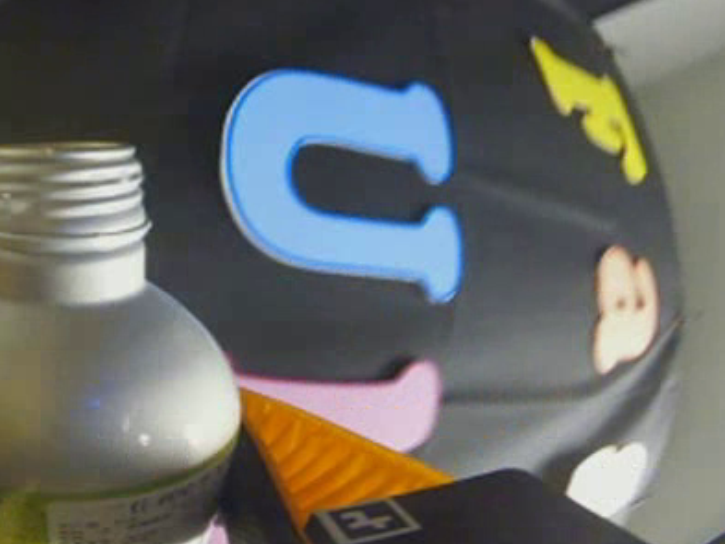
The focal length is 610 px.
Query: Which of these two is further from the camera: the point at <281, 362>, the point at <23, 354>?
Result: The point at <281, 362> is more distant.
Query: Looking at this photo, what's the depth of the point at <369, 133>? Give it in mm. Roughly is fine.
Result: Looks like 645 millimetres.
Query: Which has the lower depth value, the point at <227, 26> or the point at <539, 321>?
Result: Looks like the point at <227, 26>.
